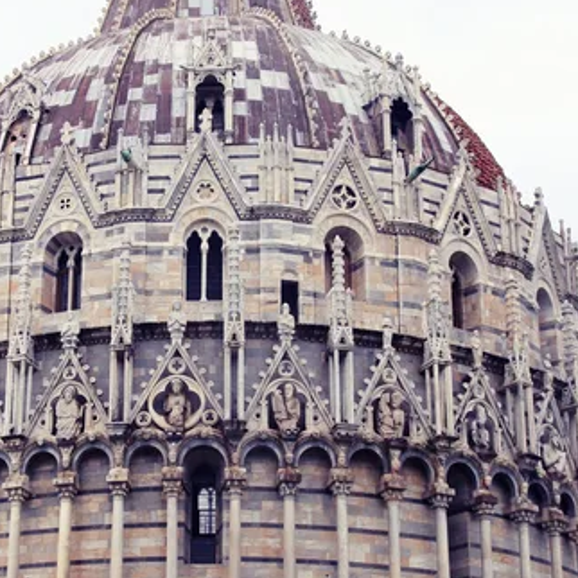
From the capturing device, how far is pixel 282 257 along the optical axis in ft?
119

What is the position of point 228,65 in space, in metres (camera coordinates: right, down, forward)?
(-1.46, -5.42, 39.12)

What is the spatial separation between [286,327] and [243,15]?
1206cm

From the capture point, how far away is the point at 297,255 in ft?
120

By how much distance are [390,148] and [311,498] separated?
31.8 ft

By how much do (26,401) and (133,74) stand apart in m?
9.80

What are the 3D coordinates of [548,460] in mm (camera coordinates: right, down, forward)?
(6028, 3988, 37492)

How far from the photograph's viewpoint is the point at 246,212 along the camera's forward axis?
3676 centimetres

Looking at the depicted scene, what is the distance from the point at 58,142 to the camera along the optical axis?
39.6 meters

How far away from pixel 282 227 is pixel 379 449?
223 inches

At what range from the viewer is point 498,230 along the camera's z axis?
1588 inches

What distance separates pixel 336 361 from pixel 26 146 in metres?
10.2

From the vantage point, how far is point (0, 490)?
34.8 m

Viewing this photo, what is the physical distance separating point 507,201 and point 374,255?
5240mm

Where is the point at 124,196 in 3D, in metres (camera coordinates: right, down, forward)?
(-3.79, -2.13, 37.01)

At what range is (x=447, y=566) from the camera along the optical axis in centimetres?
3435

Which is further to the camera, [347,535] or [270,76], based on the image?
[270,76]

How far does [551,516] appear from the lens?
36.9 meters

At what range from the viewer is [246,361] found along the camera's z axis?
35051 millimetres

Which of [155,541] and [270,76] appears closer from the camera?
[155,541]
